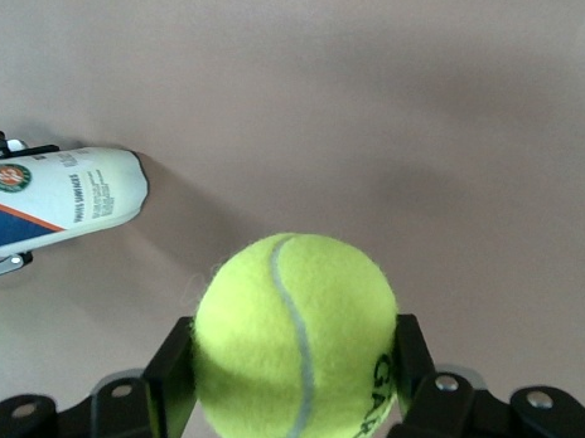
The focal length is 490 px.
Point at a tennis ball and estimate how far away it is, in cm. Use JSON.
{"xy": [294, 326], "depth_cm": 12.4}
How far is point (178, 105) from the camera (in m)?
0.414
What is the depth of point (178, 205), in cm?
43.2
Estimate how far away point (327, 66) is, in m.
0.343
